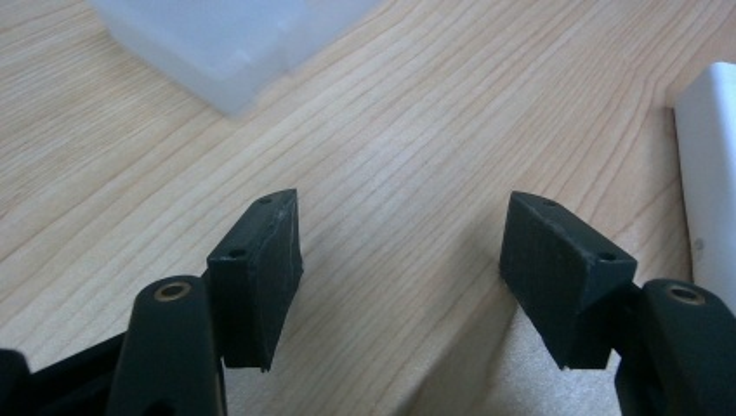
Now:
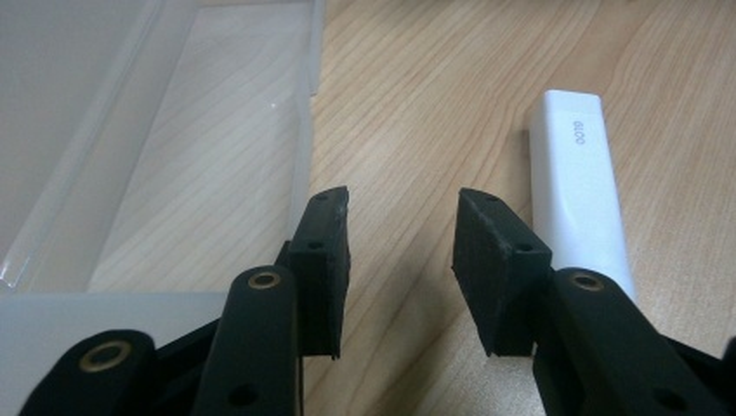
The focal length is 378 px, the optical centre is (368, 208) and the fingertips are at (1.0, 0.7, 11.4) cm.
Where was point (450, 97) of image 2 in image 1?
[583, 64]
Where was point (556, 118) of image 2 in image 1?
[729, 91]
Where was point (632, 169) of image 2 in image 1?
out of view
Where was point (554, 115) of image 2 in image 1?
[727, 88]
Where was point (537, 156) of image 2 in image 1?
[688, 135]
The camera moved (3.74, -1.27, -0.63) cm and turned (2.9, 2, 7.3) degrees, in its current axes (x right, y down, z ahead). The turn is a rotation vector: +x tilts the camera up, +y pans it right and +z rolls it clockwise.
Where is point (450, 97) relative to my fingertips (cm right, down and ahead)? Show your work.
Same point in image 1: (583, 64)
Lens distortion: small
Without the rotation = (583, 64) rotated by (-2.9, -2, -7.3) degrees = (544, 64)
Shift in x = 544 - 450 = 94 px
Pixels from centre = 544 - 368 = 176 px
Depth = (focal length * move right - pixels from centre * move ahead) / shift = (378 * 3.74 - 176 * (-0.63)) / 94 = (1413.72 - (-110.88)) / 94 = 1524.6 / 94 = 16.2 cm
Right of the camera = (x - centre x) * depth / focal length = (450 - 368) * 16.2 / 378 = 3.5 cm
Down from the camera = (y - centre y) * depth / focal length = (97 - 208) * 16.2 / 378 = -4.8 cm
Offset = (right, down, depth) - fingertips = (3.5, -4.8, 16.2) - (1.0, 0.7, 11.4) = (2.5, -5.5, 4.8) cm
If I closed now, would that point be between the fingertips? no
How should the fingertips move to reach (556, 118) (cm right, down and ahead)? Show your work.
Same point in image 1: (729, 91)
Lens distortion: small
Without the rotation = (729, 91) rotated by (-2.9, -2, -7.3) degrees = (683, 73)
Shift in x = 683 - 556 = 127 px
Pixels from centre = 683 - 368 = 315 px
Depth = (focal length * move right - pixels from centre * move ahead) / shift = (378 * 3.74 - 315 * (-0.63)) / 127 = (1413.72 - (-198.45)) / 127 = 1612.17 / 127 = 12.7 cm
Right of the camera = (x - centre x) * depth / focal length = (556 - 368) * 12.7 / 378 = 6.3 cm
Down from the camera = (y - centre y) * depth / focal length = (118 - 208) * 12.7 / 378 = -3.0 cm
Offset = (right, down, depth) - fingertips = (6.3, -3.0, 12.7) - (1.0, 0.7, 11.4) = (5.3, -3.7, 1.3) cm
If I closed now, would that point be between the fingertips? no
